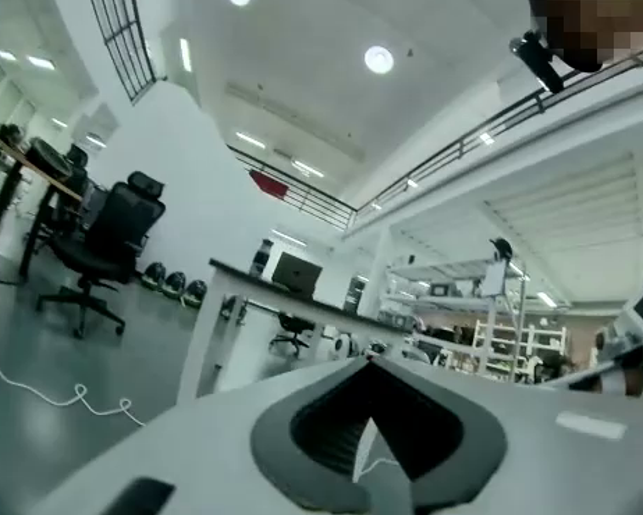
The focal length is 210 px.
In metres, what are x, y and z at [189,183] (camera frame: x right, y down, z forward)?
(-2.240, -1.225, 3.272)

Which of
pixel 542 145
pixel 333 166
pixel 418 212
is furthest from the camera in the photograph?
pixel 333 166

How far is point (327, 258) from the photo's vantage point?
600.1 centimetres

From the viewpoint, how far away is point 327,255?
6.010m

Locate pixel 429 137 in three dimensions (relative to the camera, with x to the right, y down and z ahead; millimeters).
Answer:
(2269, -2690, 3834)

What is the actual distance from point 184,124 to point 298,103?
3.315m

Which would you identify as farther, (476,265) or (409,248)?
(409,248)

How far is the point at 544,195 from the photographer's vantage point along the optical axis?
1.503 metres

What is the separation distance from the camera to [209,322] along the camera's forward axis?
61.4 cm

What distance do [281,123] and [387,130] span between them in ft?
11.146

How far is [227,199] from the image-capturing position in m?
3.473

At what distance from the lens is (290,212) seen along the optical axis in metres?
4.863

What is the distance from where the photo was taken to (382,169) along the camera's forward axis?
17.628 ft

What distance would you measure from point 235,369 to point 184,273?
2.203m

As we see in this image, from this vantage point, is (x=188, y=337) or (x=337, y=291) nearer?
(x=188, y=337)

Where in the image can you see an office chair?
[100, 231]

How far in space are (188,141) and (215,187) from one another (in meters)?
1.051

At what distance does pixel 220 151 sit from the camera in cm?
348.3
